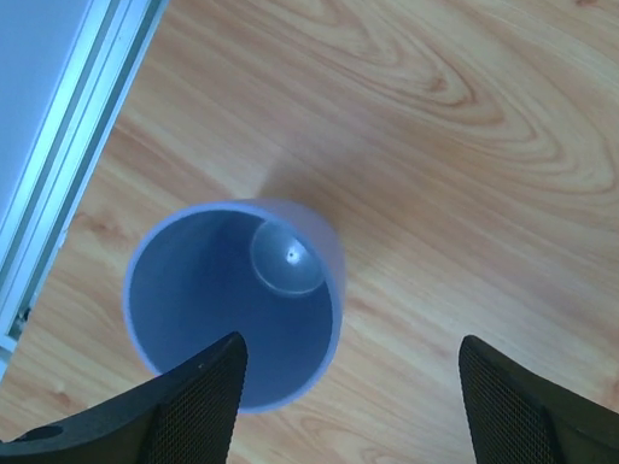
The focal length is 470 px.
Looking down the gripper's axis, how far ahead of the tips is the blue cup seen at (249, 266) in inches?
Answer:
3.8 inches
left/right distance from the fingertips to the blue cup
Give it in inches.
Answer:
left by 2.3 inches
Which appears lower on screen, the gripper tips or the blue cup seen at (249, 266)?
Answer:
the gripper tips
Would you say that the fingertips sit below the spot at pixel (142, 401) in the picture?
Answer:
no
